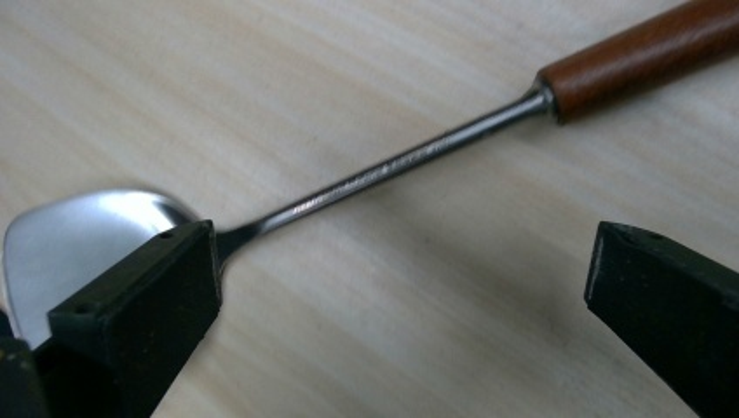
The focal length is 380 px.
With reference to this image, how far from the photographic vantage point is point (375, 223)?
5.31 inches

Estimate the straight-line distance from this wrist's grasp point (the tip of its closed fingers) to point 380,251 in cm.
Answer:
2.5

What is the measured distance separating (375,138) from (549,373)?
0.10 metres

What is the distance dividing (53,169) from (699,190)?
0.26 meters

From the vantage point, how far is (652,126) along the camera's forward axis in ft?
0.36

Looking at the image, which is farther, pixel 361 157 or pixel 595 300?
pixel 361 157

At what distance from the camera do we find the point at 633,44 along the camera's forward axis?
9.8cm

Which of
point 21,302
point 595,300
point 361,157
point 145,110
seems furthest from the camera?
point 21,302

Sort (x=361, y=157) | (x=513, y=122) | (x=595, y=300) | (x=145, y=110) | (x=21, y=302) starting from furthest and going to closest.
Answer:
1. (x=21, y=302)
2. (x=145, y=110)
3. (x=361, y=157)
4. (x=513, y=122)
5. (x=595, y=300)

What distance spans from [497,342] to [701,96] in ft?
0.30

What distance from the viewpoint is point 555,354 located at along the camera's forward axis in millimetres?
120

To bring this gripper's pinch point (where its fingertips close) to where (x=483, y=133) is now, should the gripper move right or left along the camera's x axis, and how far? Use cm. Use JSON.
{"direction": "right", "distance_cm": 2.7}

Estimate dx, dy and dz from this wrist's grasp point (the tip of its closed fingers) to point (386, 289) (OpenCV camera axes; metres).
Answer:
(-0.003, 0.023, 0.023)

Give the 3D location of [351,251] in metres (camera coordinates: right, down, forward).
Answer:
(-0.006, 0.016, 0.138)

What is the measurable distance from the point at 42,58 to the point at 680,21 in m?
0.25

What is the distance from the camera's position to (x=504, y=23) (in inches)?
4.66

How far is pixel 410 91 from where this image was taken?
0.420 feet

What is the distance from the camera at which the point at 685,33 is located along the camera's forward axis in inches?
3.75

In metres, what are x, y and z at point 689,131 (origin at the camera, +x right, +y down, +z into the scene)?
(0.091, -0.022, 0.106)

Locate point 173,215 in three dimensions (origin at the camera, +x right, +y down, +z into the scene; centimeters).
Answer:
(-8.3, 0.3, 16.0)

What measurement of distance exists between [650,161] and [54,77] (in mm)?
244

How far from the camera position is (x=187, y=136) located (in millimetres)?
156

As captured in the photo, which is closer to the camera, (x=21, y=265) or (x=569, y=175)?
(x=569, y=175)

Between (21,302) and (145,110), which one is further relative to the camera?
(21,302)

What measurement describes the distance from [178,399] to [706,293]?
190 mm

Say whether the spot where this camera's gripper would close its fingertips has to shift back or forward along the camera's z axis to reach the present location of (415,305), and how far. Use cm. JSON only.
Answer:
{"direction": "forward", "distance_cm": 2.0}

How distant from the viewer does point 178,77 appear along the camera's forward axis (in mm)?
156
